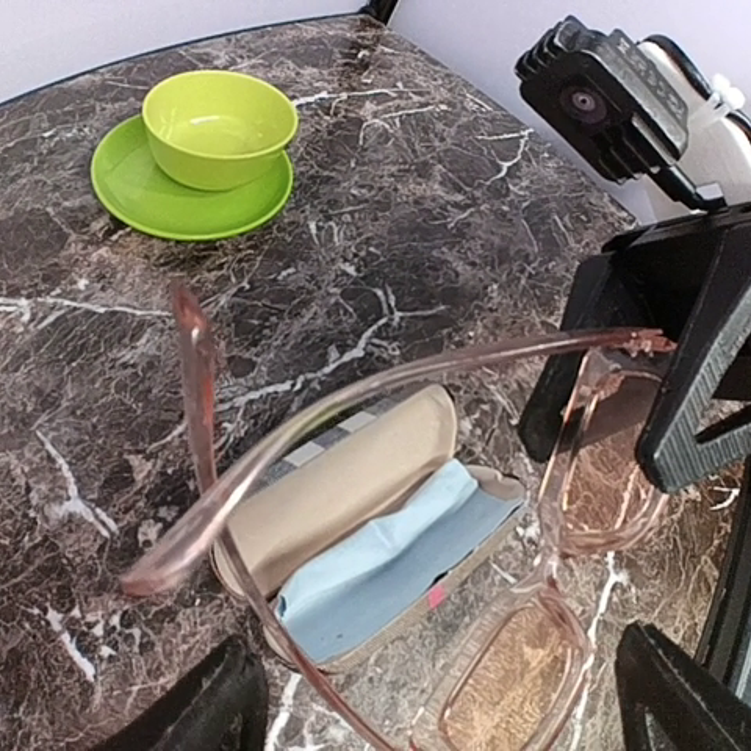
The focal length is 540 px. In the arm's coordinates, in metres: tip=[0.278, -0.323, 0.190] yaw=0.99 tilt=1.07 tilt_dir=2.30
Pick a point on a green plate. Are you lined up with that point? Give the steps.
Green plate: pixel (133, 188)
Going straight down, the gripper lands at: (286, 678)
Gap right in the picture ≈ -0.154 m
Gap up in the picture ≈ 0.280 m
Picture right, in the arm's axes = (cos(yaw), sin(yaw)) = (cos(0.99), sin(0.99)) = (0.549, 0.836)
Picture up, in the arm's axes = (-sin(yaw), cos(yaw)) = (-0.836, 0.549)
Move = gap right × picture right + gap up × picture up = -0.154 × (0.549, 0.836) + 0.280 × (-0.836, 0.549) = (-0.319, 0.025) m
Goal = tip + move = (0.278, -0.323) + (-0.319, 0.025) = (-0.041, -0.298) m
Distance to move = √((-0.319)² + 0.025²) = 0.320 m
Lined up (within 0.02 m)? 0.320 ≥ 0.02, so no
